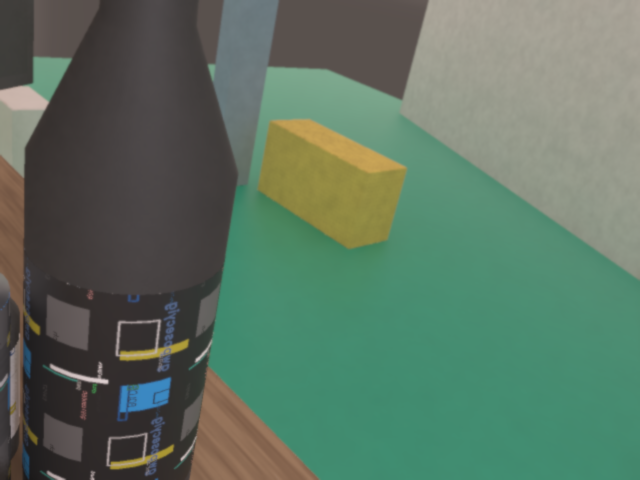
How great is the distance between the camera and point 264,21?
267.8 centimetres

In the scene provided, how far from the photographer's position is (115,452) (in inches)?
9.71

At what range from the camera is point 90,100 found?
19.9 centimetres

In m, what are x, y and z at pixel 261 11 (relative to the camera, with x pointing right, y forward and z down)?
(-0.247, 2.645, -0.965)

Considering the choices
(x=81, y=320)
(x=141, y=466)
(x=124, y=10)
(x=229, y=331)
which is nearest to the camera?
(x=124, y=10)

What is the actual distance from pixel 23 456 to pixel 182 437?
2.73 inches

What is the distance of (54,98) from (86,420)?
0.391 feet

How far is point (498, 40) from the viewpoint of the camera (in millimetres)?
4020

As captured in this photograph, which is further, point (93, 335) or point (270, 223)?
point (270, 223)

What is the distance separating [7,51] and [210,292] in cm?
41.7

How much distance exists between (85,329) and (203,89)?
94 mm

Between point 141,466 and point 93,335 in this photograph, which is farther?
point 141,466

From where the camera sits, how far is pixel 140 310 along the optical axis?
22.0cm

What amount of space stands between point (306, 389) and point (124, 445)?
5.046ft

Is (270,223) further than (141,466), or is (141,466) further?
(270,223)

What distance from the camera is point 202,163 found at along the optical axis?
0.213 metres

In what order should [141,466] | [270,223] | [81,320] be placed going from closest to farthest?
[81,320] → [141,466] → [270,223]

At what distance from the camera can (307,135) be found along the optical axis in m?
2.760

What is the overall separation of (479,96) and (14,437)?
4189mm

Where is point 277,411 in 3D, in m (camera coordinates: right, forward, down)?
(-0.111, 1.642, 0.450)

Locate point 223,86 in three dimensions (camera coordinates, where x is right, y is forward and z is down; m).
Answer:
(-0.421, 2.730, -0.669)

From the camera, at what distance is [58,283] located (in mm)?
216

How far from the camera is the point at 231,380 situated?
5.627 feet
